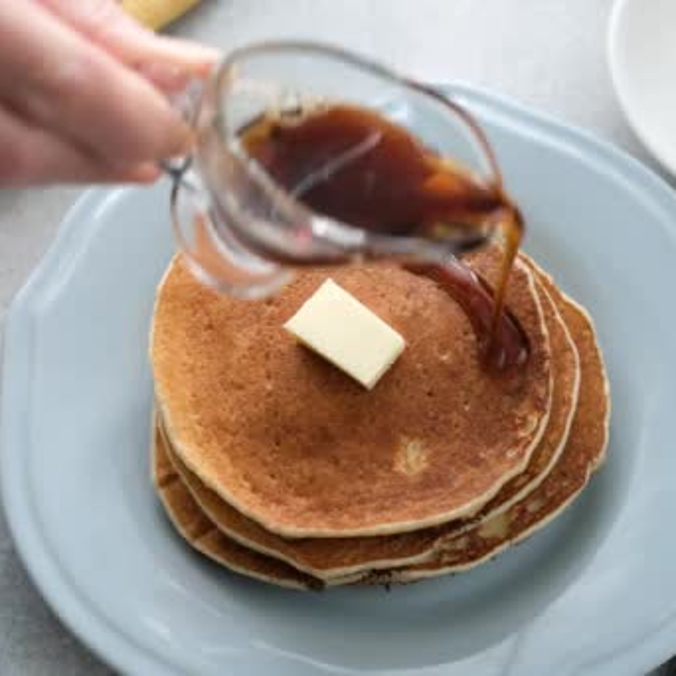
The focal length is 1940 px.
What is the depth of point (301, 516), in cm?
57.6
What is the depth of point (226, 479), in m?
0.581
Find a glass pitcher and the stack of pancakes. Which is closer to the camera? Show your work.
Glass pitcher: pixel (269, 216), depth: about 48.2 cm
Stack of pancakes: pixel (360, 445), depth: about 59.0 cm
Compare the depths: 48.2 < 59.0
Answer: glass pitcher
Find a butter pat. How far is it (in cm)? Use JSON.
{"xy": [346, 335], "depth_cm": 59.0}
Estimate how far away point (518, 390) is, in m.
0.596
